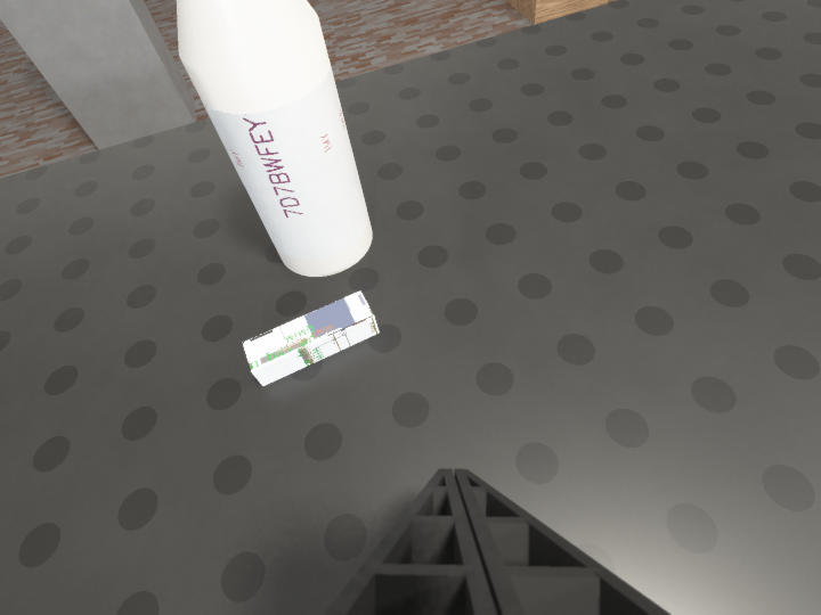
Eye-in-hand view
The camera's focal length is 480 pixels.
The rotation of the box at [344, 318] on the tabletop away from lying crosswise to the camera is 25 deg.
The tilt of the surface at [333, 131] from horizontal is 90 deg.
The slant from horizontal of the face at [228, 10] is 65 deg.
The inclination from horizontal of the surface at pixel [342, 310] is 0 deg.
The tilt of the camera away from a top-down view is 36 deg.
